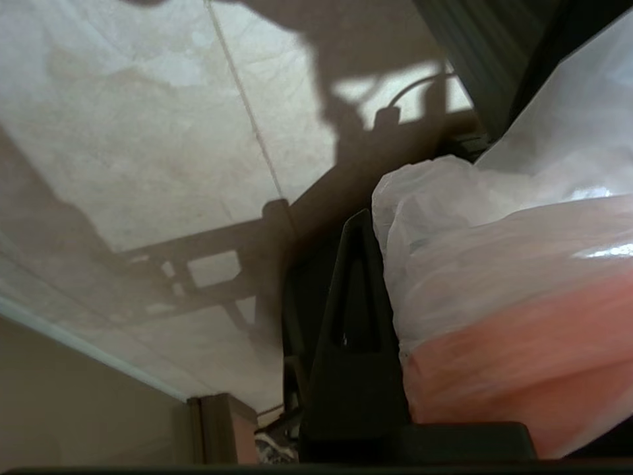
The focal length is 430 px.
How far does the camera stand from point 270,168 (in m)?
0.466

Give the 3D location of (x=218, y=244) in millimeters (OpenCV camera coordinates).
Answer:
(-123, 9, 551)

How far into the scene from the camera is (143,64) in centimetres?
34.5

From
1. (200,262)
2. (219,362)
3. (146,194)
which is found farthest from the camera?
(219,362)

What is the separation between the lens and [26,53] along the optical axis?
32.1 cm

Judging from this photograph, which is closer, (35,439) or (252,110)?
(252,110)

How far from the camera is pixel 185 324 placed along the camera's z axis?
0.694 metres

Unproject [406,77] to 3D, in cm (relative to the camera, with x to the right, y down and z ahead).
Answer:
(8.7, -15.4, 40.9)

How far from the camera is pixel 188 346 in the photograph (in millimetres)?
755

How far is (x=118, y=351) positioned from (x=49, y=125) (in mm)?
452

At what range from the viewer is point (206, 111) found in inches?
15.41

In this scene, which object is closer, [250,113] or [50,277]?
[250,113]

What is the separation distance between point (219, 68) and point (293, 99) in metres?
0.073

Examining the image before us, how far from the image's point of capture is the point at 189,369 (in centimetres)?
83.0

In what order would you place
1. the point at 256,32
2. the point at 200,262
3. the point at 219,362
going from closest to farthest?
the point at 256,32 → the point at 200,262 → the point at 219,362

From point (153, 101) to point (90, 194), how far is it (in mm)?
131

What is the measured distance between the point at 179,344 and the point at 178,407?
0.780ft

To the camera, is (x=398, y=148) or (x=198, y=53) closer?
(x=198, y=53)

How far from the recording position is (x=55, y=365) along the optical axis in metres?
0.596

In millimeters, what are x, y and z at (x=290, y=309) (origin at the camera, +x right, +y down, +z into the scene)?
(-32, 90, 536)

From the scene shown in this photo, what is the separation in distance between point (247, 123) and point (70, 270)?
0.292 metres

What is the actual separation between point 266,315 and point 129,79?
46.6 cm

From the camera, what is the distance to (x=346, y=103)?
42.0 centimetres
